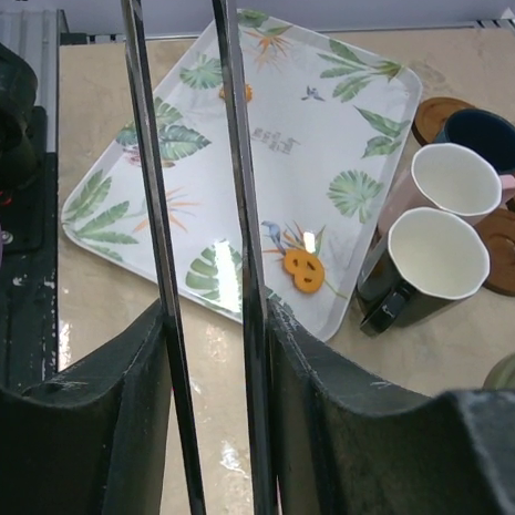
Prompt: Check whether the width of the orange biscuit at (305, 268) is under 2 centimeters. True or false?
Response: false

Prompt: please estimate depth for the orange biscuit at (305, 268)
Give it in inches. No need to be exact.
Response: 17

